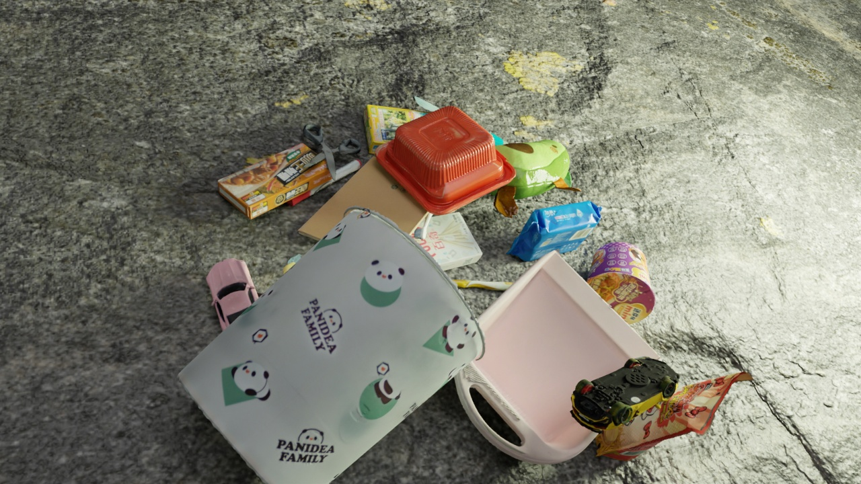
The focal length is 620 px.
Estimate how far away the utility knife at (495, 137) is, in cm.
110.2
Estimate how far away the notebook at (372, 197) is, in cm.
92.8
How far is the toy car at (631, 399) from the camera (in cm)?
76.7
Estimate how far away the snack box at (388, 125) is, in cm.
105.7
